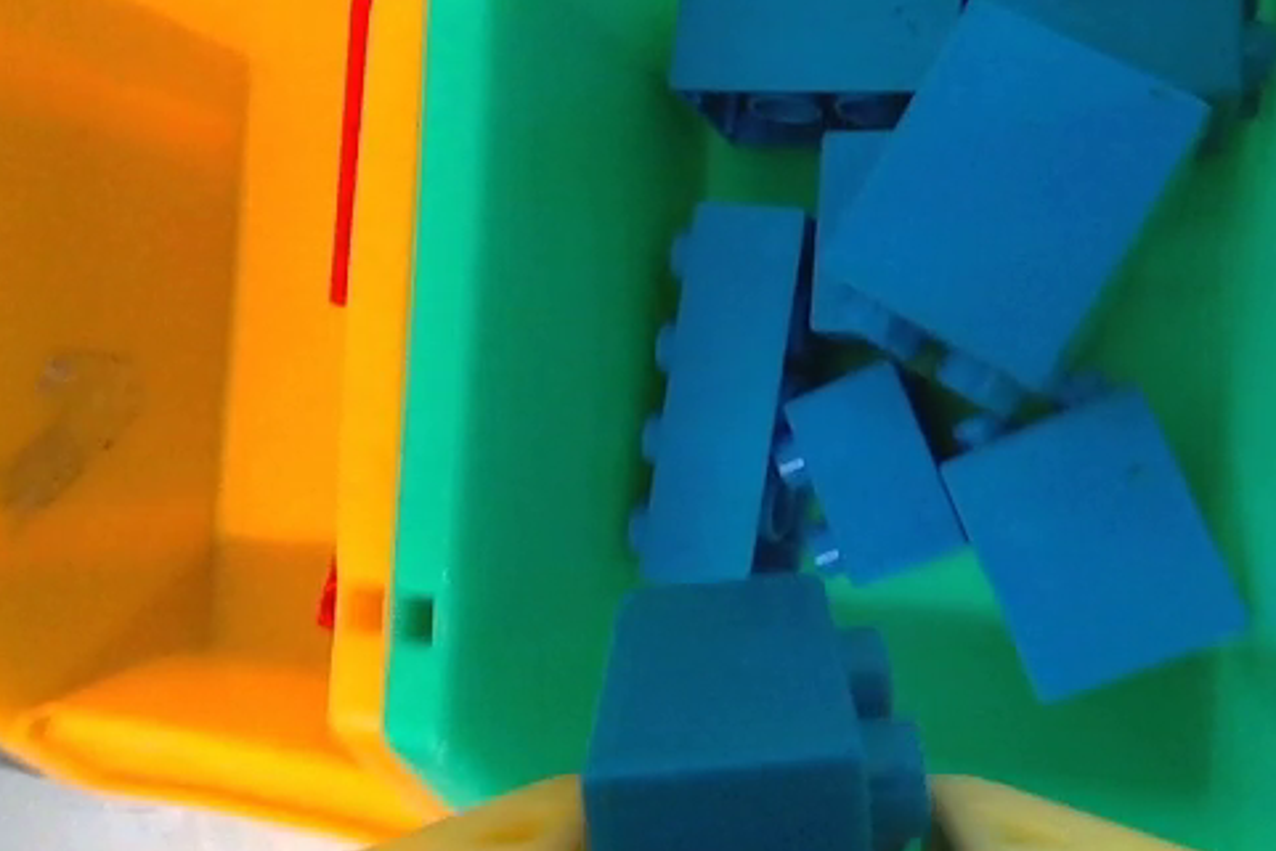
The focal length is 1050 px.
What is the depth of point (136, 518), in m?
0.227
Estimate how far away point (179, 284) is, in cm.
23.2
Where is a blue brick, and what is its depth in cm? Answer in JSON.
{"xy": [1075, 507], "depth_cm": 15.1}
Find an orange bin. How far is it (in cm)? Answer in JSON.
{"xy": [157, 428], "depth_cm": 23.0}
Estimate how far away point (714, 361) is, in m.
0.172
